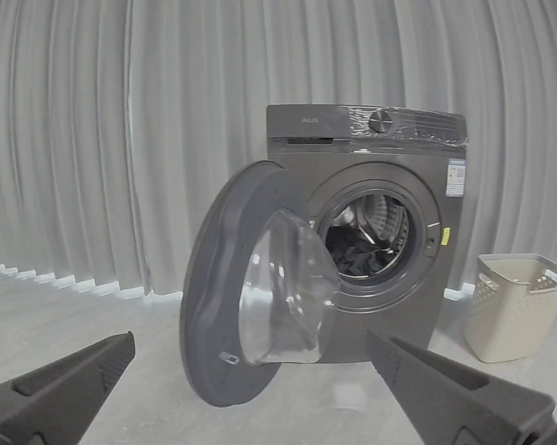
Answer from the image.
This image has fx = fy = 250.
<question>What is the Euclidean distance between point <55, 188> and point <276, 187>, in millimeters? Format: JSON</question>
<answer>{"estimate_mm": 1373}</answer>
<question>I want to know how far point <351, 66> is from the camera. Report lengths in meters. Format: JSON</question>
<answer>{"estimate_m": 0.968}</answer>
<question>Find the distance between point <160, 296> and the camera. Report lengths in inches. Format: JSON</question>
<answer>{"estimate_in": 46.9}</answer>
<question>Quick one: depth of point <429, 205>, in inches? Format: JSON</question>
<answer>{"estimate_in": 26.4}</answer>
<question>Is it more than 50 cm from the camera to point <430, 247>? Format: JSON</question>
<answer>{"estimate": true}</answer>
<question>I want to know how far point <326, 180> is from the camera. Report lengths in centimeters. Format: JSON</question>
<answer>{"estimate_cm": 64.6}</answer>
